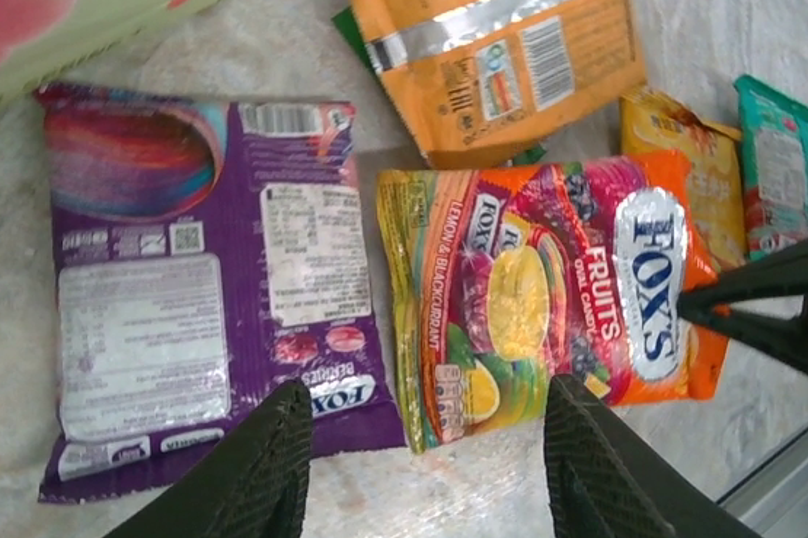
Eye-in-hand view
Query: Pulled directly away from the camera, would the purple packet at 198,281 lead the way ahead of the teal packet at 773,172?
Result: no
Query: The purple packet at 198,281 would end up on which side, right or left, if the picture were turned through 180°?
Result: right
Query: With x increasing rightward in the image, would sorting the list [the purple packet at 198,281, the teal packet at 773,172] by descending x leave it unchanged?
Result: no
